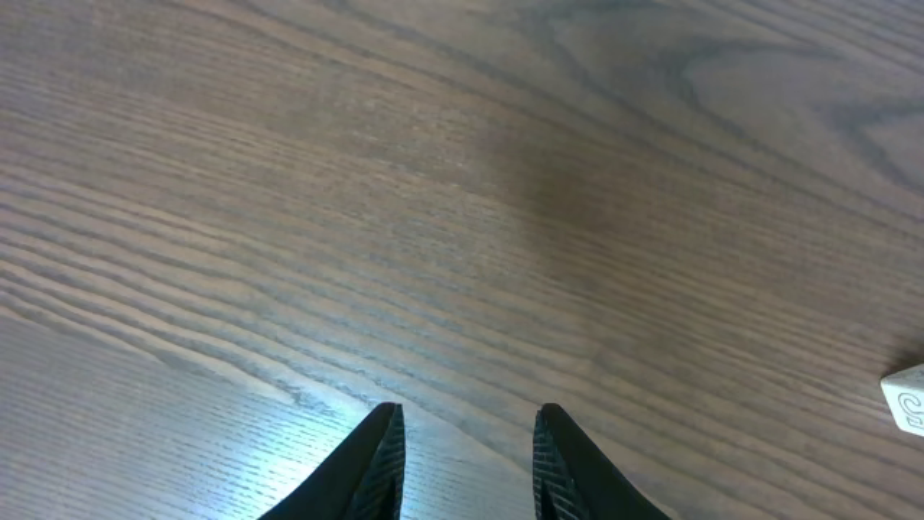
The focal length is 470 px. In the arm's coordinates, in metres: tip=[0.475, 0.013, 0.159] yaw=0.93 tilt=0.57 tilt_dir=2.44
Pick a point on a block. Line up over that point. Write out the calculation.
Block: at (903, 384)
Where the gripper would land: (451, 356)
Error right in the picture ≈ 0.245 m
Error up in the picture ≈ -0.012 m
Picture right, in the arm's axes = (cos(yaw), sin(yaw)) = (cos(0.93), sin(0.93)) = (0.598, 0.802)
Picture up, in the arm's axes = (-sin(yaw), cos(yaw)) = (-0.802, 0.598)
Move = error right * picture right + error up * picture up = 0.245 * (0.598, 0.802) + (-0.012) * (-0.802, 0.598) = (0.156, 0.189) m
Goal = tip + move = (0.475, 0.013) + (0.156, 0.189) = (0.631, 0.202) m
Distance to move = sqrt(0.156^2 + 0.189^2) = 0.245 m
Lined up before moving (within 0.02 m)? 0.245 >= 0.02, so no
